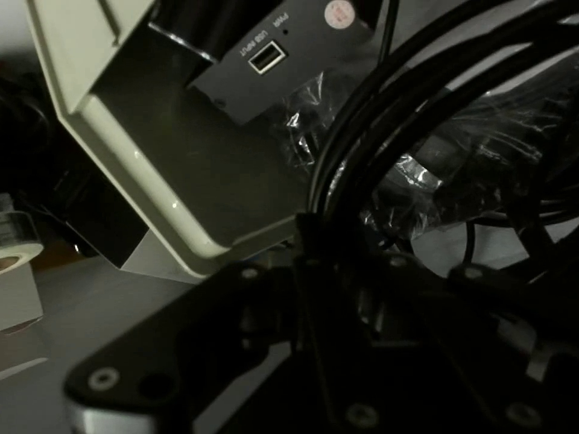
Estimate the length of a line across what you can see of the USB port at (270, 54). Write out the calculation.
Real size: about 1.5 cm
Edge pixels: (253, 69), (281, 46)
Apparent size = sqrt((281 - 253)^2 + (69 - 46)^2) = 36 px
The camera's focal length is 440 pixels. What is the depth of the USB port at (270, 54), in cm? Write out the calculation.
Distance = focal length * real size / apparent size = 440 * 1.5 / 36 = 18.3 cm
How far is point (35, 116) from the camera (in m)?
0.28
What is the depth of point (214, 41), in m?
0.16
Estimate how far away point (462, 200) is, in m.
0.27
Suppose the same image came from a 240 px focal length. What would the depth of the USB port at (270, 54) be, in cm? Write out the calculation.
Distance = focal length * real size / apparent size = 240 * 1.5 / 36 = 10.0 cm
